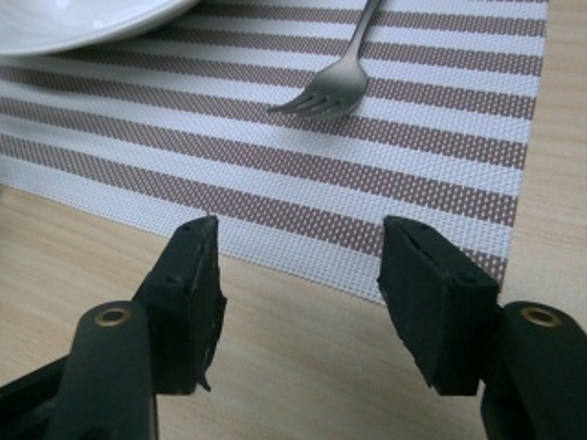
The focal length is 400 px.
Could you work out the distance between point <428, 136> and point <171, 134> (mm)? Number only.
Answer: 106
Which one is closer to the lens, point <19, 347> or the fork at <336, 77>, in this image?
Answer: point <19, 347>
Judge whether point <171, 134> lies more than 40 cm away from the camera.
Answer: No
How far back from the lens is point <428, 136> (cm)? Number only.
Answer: 15.2
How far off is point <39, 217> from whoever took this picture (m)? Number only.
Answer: 0.160
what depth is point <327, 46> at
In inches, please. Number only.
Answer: 7.3
